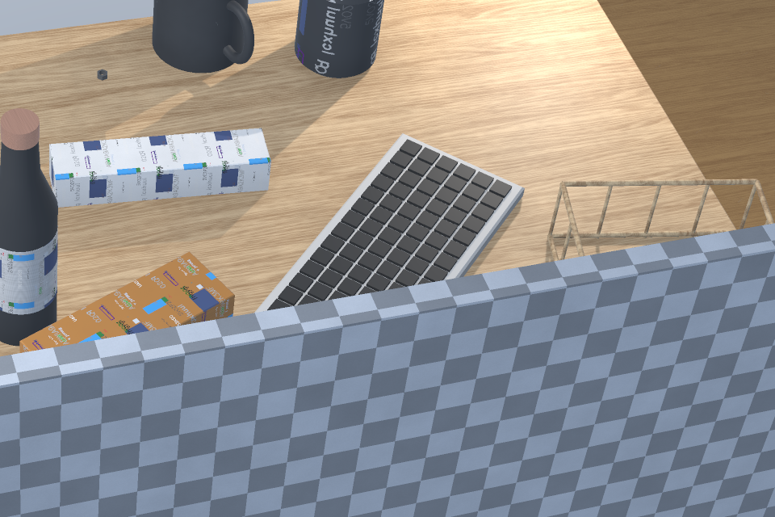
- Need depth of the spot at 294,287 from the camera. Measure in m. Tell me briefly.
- 1.89 metres or so.
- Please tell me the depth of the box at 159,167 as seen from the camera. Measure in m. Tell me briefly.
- Estimated at 1.95 metres.
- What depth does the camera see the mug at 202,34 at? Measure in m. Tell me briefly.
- Around 2.06 metres.
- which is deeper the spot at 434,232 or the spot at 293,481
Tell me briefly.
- The spot at 434,232 is further away.
